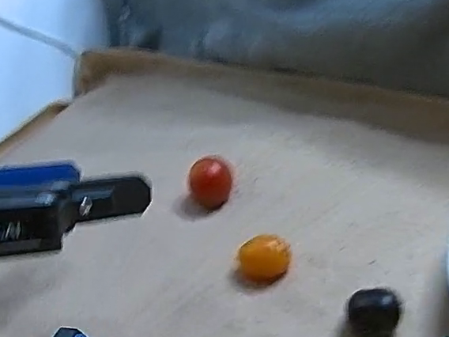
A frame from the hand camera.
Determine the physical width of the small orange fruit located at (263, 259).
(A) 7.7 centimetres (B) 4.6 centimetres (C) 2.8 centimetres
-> C
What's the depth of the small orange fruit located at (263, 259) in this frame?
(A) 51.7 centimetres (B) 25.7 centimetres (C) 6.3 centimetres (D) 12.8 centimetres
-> B
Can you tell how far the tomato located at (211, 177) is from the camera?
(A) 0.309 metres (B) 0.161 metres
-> A
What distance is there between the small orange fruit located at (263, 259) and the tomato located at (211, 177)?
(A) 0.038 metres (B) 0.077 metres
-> B
